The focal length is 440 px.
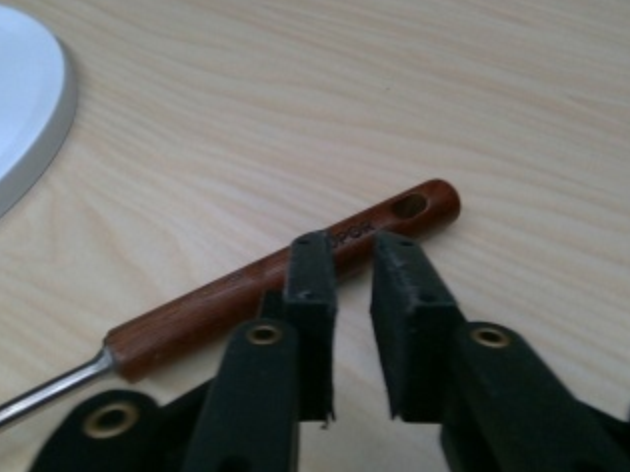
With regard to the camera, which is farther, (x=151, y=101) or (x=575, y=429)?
(x=151, y=101)

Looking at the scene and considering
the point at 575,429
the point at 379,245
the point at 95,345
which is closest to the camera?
the point at 575,429

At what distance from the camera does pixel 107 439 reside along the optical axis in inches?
2.11

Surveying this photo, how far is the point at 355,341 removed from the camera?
0.467 ft

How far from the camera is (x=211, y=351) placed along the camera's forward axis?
0.445ft

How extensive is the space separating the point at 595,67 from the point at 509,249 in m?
0.13

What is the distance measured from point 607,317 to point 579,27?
0.601 feet

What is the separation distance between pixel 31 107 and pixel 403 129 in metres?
0.17

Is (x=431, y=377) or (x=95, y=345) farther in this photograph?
(x=95, y=345)

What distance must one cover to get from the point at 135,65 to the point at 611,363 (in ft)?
0.81

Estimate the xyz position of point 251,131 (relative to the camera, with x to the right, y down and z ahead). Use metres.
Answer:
(-0.030, -0.049, 0.200)

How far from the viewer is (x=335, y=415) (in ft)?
0.42

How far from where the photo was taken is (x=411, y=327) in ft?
0.23

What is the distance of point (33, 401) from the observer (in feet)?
0.38

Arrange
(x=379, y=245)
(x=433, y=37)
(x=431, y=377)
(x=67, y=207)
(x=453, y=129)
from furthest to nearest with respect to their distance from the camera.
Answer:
(x=433, y=37), (x=453, y=129), (x=67, y=207), (x=379, y=245), (x=431, y=377)

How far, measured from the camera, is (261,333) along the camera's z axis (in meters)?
0.07

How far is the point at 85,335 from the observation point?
0.14 meters

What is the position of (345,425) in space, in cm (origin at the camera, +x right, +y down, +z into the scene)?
(0.9, 5.6, 12.9)

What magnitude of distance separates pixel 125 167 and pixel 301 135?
0.258 feet

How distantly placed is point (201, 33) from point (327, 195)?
13.8 cm

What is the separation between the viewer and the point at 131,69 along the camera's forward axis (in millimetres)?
227

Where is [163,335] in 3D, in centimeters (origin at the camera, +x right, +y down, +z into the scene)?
(-4.4, 2.9, 12.5)

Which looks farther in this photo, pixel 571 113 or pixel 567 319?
pixel 571 113
